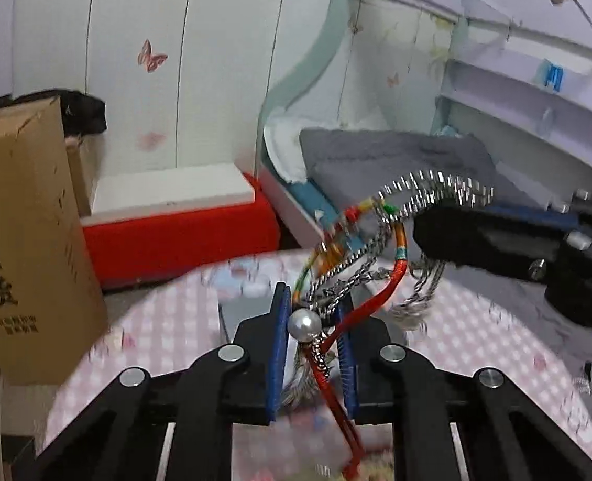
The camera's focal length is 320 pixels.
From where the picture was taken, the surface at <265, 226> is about 126.9 centimetres away.
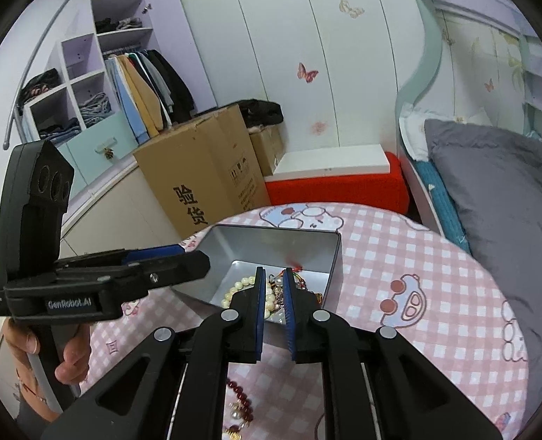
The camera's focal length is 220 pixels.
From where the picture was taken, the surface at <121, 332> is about 22.2 centimetres away.
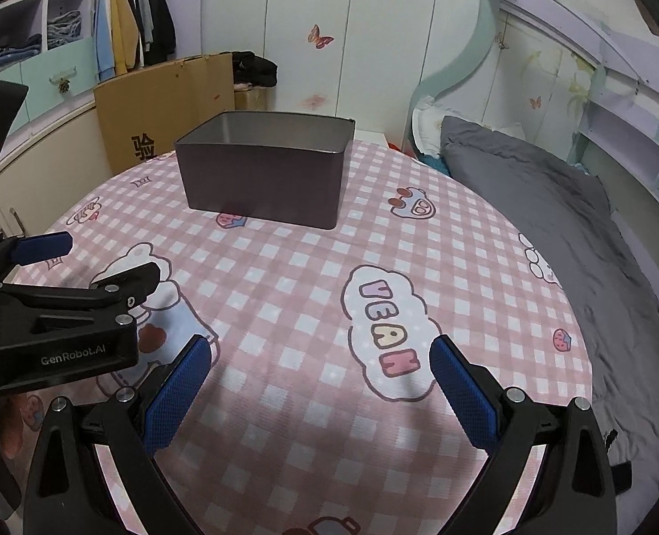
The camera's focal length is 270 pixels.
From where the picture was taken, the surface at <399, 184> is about 28.7 centimetres away.
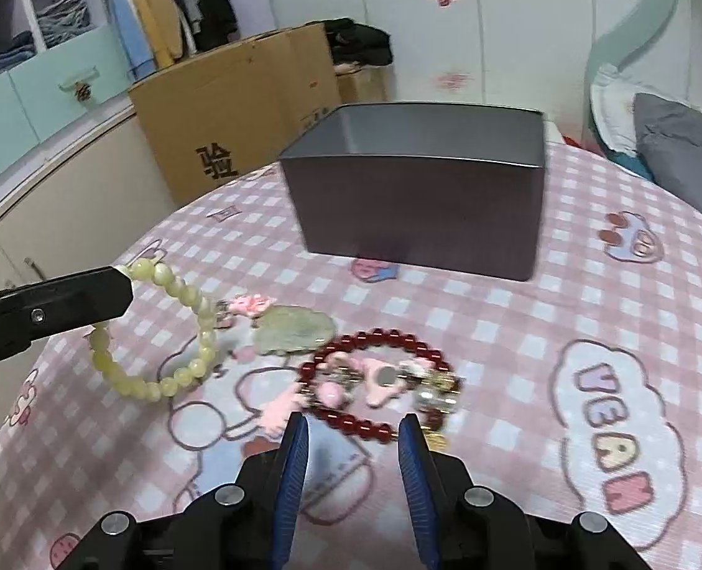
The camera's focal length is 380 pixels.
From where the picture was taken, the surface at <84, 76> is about 73.7 centimetres away.
